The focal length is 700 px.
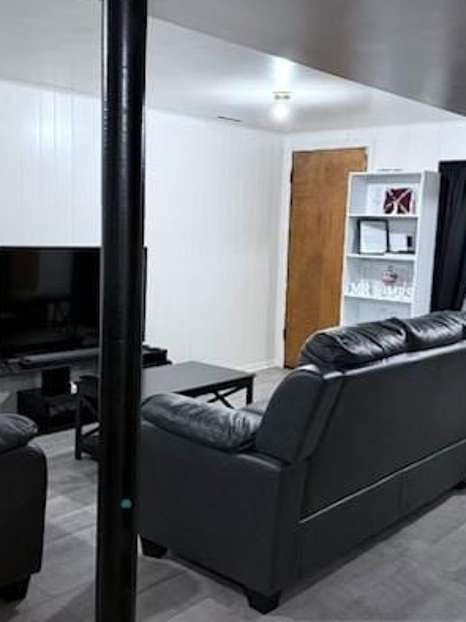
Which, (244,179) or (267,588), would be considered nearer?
(267,588)

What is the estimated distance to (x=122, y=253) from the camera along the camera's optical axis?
1.76 metres

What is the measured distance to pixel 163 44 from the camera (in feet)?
11.8

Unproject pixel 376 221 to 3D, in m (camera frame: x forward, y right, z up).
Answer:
(6.45, 1.31, 0.81)

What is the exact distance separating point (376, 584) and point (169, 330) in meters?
3.57

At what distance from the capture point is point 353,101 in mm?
5043

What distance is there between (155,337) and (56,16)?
3365 mm

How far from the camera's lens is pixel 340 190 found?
6722 millimetres

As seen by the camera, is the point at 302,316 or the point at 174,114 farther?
the point at 302,316

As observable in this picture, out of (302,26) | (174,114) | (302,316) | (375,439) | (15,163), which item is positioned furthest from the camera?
(302,316)

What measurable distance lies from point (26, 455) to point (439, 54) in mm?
2188

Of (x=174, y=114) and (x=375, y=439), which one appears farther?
(x=174, y=114)

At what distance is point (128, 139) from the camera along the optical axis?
1.74 metres

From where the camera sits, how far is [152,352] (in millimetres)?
5232

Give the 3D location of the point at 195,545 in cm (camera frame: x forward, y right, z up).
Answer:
(293, -16, -98)

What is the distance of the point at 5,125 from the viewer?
475cm

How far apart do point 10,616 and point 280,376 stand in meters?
4.58

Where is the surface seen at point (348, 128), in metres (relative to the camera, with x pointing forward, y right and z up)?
(6.59, 1.07, 1.71)

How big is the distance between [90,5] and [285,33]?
958 mm

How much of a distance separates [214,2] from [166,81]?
2.54 metres

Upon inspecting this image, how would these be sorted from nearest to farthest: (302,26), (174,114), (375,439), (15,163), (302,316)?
(302,26)
(375,439)
(15,163)
(174,114)
(302,316)

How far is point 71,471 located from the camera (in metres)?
4.11

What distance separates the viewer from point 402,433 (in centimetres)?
318
